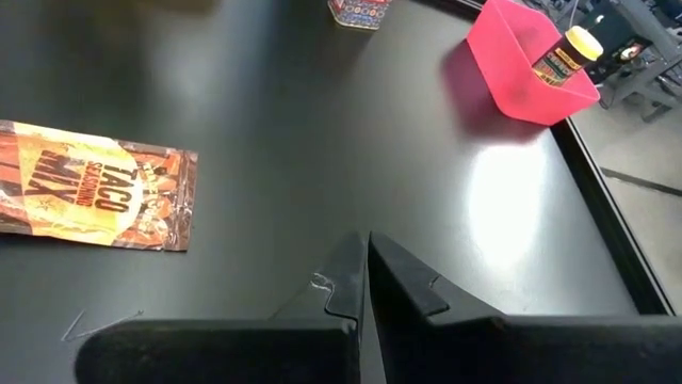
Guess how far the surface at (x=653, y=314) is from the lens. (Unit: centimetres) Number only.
37.4
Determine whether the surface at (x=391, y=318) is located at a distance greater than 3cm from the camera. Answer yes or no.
Yes
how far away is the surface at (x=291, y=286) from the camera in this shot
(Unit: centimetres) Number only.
24.4
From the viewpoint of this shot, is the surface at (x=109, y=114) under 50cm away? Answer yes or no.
Yes
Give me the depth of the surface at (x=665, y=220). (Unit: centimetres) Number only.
226.0
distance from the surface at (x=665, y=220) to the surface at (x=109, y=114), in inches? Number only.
121.0
